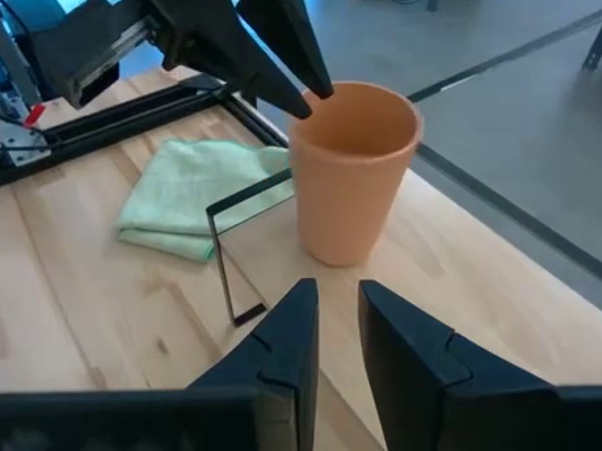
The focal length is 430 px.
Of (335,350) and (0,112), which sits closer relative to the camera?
(335,350)

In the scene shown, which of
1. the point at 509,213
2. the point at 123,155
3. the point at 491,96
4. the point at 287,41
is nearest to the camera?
the point at 287,41

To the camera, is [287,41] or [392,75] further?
[392,75]

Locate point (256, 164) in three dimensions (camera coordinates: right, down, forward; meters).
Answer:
(-0.065, -0.089, 0.627)

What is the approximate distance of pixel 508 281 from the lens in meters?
0.33

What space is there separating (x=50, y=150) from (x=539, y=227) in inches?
73.10

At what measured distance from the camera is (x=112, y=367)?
1.441ft

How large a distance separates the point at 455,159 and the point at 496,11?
2017 mm

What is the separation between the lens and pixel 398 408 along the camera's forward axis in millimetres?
79

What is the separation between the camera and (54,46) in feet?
0.57

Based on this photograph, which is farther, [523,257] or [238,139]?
[238,139]

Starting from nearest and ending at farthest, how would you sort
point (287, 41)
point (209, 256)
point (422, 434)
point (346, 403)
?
point (422, 434), point (287, 41), point (346, 403), point (209, 256)

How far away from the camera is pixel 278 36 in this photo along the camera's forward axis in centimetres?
22.6

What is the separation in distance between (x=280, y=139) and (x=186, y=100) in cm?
20.0

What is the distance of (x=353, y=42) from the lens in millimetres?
3058

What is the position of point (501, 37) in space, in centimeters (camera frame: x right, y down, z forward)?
(147.8, -138.5, 309.4)

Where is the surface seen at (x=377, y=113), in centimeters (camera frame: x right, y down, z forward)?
(5.2, -7.6, 28.9)

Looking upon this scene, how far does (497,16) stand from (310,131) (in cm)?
377.6

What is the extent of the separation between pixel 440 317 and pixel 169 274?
1.090ft

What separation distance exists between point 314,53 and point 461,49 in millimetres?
3202

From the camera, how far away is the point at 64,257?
53.3 centimetres

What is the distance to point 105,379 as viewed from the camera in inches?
16.96

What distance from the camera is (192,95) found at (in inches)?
30.05
